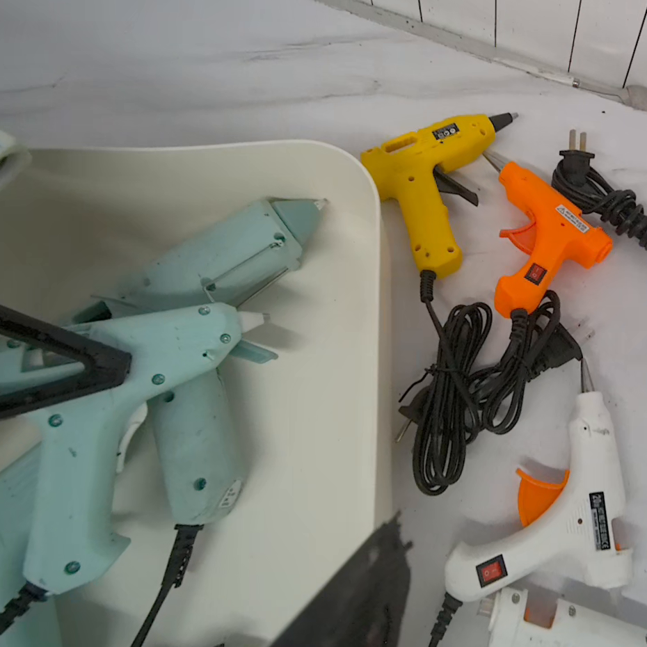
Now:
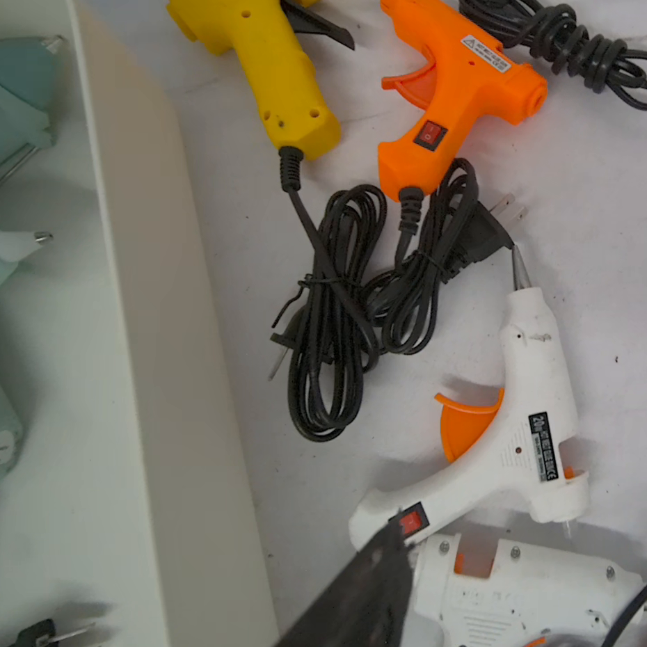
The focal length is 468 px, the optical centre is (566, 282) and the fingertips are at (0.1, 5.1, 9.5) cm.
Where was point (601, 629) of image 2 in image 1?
out of view
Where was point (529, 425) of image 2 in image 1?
[589, 501]
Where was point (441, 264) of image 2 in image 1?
[529, 367]
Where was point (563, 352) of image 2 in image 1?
[616, 445]
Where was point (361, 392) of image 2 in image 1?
[463, 459]
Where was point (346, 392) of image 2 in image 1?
[451, 458]
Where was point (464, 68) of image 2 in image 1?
[557, 228]
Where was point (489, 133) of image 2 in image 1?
[569, 273]
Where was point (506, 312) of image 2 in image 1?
[575, 409]
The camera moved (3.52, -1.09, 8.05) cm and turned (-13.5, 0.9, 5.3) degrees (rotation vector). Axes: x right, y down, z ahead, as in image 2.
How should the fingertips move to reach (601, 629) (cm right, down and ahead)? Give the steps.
In image 1: out of view, so can't triangulate
Depth: about 20.9 cm
Right of the camera: about 1.6 cm
Down from the camera: about 14.5 cm
From the fingertips = (right, down, depth) - fingertips = (1.6, 14.5, 20.9) - (0.1, 5.1, 9.5) = (1.5, 9.4, 11.4) cm
Is that point where the fingertips would close? no
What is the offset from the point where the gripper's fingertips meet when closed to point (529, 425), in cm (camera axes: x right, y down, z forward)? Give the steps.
In image 1: (589, 501)
Lens distortion: small
Corrected for the turn = (589, 501) rotated by (13.5, -0.9, -5.3) degrees = (594, 375)
Disparity in x = 594 - 529 = 65 px
Pixels from centre = 594 - 566 = 28 px
Depth = (focal length * move right - pixels from centre * move ahead) / disparity = (468 * 3.52 - 28 * 8.05) / 65 = (1647.36 - 225.4) / 65 = 1421.96 / 65 = 21.9 cm
Right of the camera: about -1.7 cm
Down from the camera: about 6.2 cm
From the fingertips = (right, down, depth) - fingertips = (-1.7, 6.2, 21.9) - (0.1, 5.1, 9.5) = (-1.8, 1.1, 12.4) cm
Is that point where the fingertips would close? no
